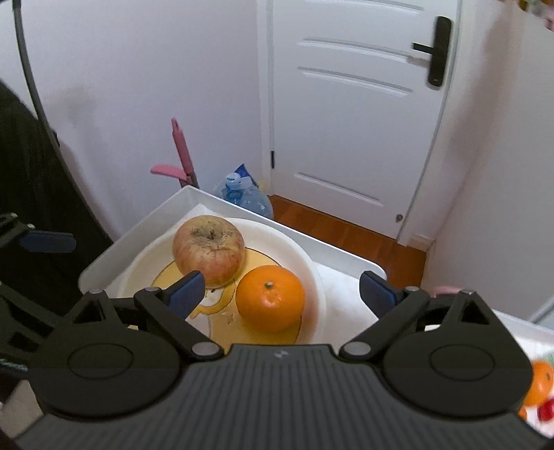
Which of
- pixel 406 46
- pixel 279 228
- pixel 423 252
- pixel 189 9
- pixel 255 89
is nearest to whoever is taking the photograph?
pixel 279 228

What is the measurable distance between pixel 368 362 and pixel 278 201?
147.8 centimetres

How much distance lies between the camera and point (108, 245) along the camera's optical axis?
0.49 meters

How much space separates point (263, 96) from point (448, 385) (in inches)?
50.66

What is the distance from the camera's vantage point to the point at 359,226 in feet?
4.53

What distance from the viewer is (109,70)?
50.8cm

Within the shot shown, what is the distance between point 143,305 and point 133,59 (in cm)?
77.0

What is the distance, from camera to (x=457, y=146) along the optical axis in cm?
83.5

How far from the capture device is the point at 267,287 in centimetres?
20.5

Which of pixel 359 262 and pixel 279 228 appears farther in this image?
pixel 279 228

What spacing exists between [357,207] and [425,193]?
1.230 feet

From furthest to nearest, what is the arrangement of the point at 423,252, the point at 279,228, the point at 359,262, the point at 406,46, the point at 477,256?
the point at 423,252 → the point at 406,46 → the point at 477,256 → the point at 279,228 → the point at 359,262

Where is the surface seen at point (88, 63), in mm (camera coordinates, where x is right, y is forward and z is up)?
(-490, 439, 382)

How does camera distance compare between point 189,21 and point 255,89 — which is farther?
point 255,89

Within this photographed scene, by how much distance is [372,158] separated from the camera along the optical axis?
1.10m

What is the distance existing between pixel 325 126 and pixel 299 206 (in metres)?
0.52

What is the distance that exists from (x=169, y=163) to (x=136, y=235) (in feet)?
2.14

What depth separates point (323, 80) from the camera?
98.5 cm

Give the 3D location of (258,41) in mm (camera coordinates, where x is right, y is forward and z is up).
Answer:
(-98, 983, 773)

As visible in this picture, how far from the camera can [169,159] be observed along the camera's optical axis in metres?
0.85

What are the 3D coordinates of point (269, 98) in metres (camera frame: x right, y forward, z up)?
(-0.051, 1.163, 0.548)

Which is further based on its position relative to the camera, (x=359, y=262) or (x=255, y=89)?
(x=255, y=89)

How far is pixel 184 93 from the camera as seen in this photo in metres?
0.79
